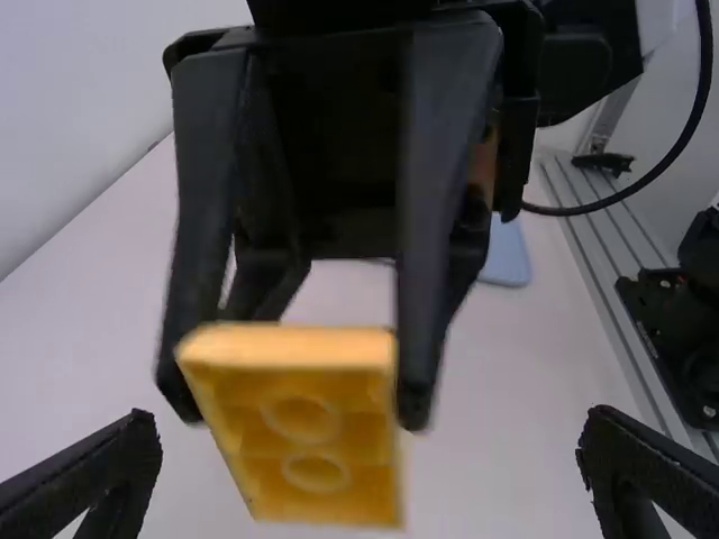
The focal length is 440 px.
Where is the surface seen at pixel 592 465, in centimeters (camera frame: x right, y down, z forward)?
(4.7, 4.0, 9.1)

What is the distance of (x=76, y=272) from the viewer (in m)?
0.478

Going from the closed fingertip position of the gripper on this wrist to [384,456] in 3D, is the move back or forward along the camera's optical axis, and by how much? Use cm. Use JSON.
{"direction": "back", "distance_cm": 2.6}

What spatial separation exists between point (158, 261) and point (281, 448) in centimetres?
49.8

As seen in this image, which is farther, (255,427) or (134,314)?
(134,314)

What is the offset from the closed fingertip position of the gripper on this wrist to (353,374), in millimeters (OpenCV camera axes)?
(-3, -21, -34)

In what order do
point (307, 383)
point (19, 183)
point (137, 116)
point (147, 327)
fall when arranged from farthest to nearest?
point (137, 116) → point (19, 183) → point (147, 327) → point (307, 383)

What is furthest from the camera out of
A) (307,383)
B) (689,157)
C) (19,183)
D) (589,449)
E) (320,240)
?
(689,157)

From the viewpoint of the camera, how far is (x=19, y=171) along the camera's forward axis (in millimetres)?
474

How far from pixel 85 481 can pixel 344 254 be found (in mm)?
90

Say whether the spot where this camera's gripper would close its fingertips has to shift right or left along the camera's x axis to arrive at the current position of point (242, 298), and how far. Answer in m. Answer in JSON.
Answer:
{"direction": "left", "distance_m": 0.031}

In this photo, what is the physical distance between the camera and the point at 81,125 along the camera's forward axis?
0.555 meters

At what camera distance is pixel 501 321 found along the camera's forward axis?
51.4cm

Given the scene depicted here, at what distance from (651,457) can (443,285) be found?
4.5cm

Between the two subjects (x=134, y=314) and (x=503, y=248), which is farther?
(x=503, y=248)

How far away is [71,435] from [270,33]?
0.363m

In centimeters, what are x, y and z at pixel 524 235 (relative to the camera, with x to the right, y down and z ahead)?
(23.6, -5.9, 66.8)

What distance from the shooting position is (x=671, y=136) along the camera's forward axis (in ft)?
2.679

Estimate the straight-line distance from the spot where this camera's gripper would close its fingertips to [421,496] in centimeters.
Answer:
29.2

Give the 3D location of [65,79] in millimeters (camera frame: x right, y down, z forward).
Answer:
(-360, -231, 515)

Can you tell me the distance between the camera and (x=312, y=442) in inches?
2.72

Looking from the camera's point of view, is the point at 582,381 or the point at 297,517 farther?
the point at 582,381

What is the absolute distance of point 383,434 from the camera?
6.6cm

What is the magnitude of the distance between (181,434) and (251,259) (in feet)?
0.962

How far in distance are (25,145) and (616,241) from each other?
0.770m

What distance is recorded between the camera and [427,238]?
71mm

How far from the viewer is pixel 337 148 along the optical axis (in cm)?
12.1
